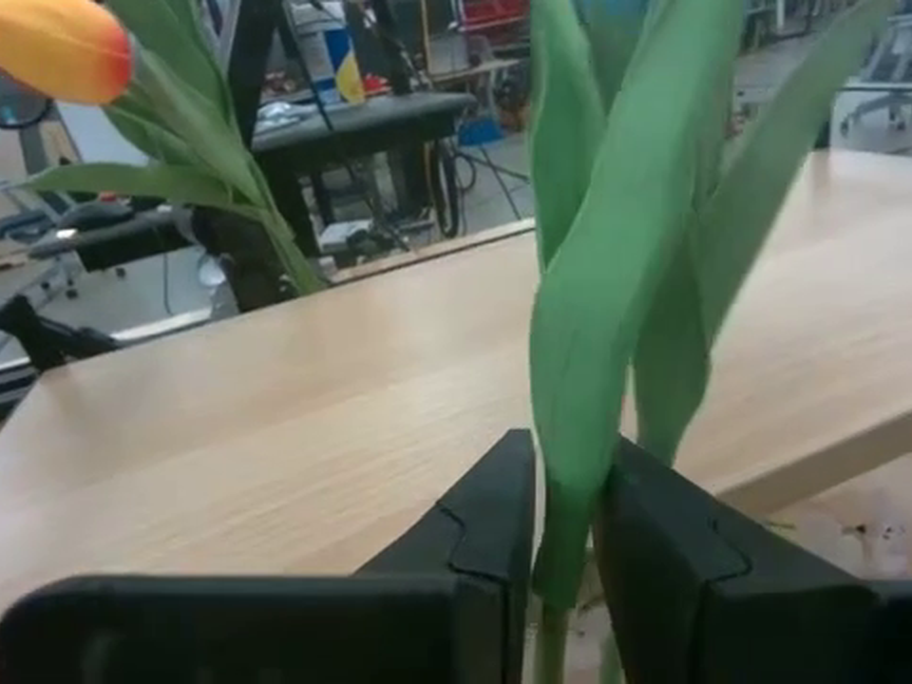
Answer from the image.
Prompt: If the items were listed from top to bottom as they appear in the image, would the leaf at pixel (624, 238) come after the bloom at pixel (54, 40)?
Response: yes

Prompt: Which half of the photo should I crop off to keep the leaf, right or left?
Response: left

Prompt: Reading across the image the way English is read, which one comes later, the leaf or the bloom?
Response: the leaf

Prompt: Where would you grab the bloom, its right or left side, to pull it out toward the nearest side edge of the image?
Response: left

Prompt: With a depth crop keeping only points closer than some threshold, which of the bloom or the leaf could be kept while the other is removed?
Response: the leaf

